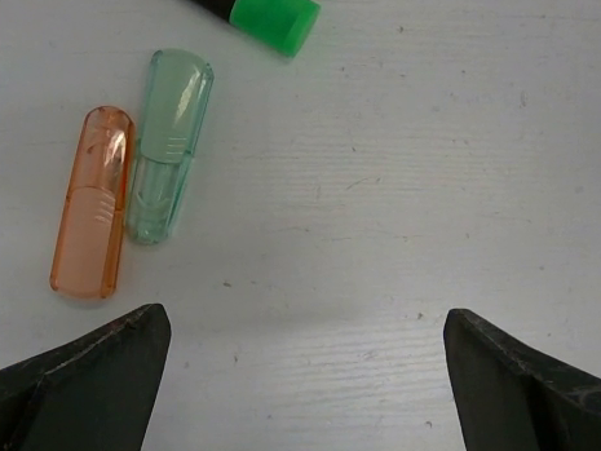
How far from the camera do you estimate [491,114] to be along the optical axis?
248 mm

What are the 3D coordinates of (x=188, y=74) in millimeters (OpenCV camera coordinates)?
(-49, -66, 228)

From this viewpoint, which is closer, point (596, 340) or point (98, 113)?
point (98, 113)

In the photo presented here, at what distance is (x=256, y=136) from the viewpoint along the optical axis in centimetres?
24.0

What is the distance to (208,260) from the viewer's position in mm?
238

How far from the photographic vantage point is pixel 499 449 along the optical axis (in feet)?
0.325

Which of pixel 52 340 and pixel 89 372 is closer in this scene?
pixel 89 372

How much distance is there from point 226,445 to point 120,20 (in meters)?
0.203

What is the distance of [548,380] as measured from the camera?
8.5 centimetres

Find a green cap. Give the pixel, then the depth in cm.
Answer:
(257, 1), 22.5 cm

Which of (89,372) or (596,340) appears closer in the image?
(89,372)

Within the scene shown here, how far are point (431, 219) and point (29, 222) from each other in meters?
0.186

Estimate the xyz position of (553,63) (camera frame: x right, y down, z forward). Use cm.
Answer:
(12.5, -8.0, 25.0)

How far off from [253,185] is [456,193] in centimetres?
9.8

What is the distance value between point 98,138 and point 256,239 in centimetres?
8.1

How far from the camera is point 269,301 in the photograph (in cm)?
24.0

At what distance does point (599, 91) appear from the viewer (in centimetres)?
25.2

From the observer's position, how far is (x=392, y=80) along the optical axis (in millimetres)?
245
